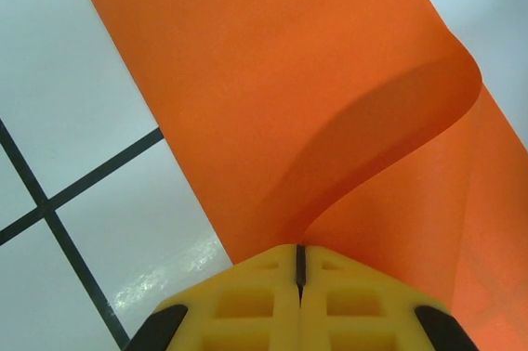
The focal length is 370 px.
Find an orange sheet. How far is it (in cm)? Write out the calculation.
Location: (327, 117)
Endpoints: (216, 229), (478, 72)
Size in the image = √((478 − 216)² + (229 − 72)²) = 305 px
Real size ≈ 9.6 cm
Depth = focal length × real size / size in the image = 370 × 9.6 / 305 = 11.6 cm
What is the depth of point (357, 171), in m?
0.114
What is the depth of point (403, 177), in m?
0.105
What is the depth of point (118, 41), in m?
0.119
